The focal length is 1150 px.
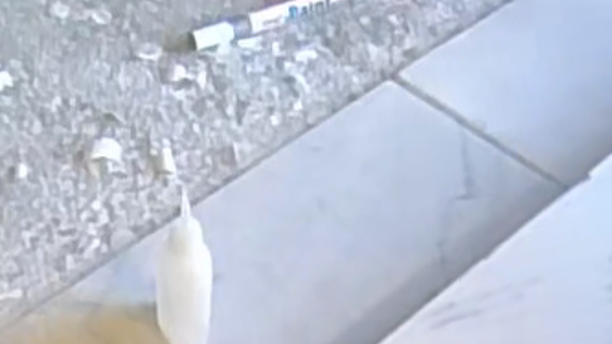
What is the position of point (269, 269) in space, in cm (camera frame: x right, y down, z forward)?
(-2.0, 5.2, 61.6)

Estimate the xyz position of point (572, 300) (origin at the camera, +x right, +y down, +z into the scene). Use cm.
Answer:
(13.7, 6.6, 59.5)

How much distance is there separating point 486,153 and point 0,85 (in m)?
0.305

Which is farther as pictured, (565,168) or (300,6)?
(300,6)

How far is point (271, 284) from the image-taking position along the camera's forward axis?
2.003 feet

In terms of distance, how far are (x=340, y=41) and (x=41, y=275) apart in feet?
0.901

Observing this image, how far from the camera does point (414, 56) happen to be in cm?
77.6

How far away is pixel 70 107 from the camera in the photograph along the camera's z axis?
0.710 metres

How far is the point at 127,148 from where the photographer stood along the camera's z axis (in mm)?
690

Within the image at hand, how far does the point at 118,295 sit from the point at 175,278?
0.216 ft

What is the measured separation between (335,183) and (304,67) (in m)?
0.113

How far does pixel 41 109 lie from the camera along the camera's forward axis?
0.706m

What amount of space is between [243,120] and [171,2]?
12.8 cm

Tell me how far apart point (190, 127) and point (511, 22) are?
0.239 metres

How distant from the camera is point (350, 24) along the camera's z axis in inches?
31.09

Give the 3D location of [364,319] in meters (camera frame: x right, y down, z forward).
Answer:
(0.031, 0.077, 0.602)

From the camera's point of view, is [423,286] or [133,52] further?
[133,52]

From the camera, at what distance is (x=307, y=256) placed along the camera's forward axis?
62.8 centimetres

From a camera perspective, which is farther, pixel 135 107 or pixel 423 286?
pixel 135 107

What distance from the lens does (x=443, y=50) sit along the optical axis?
2.517ft

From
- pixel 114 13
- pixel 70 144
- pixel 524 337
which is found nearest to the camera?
pixel 524 337

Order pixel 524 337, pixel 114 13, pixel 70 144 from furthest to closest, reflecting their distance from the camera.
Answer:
pixel 114 13, pixel 70 144, pixel 524 337

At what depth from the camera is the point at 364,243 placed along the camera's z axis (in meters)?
0.640
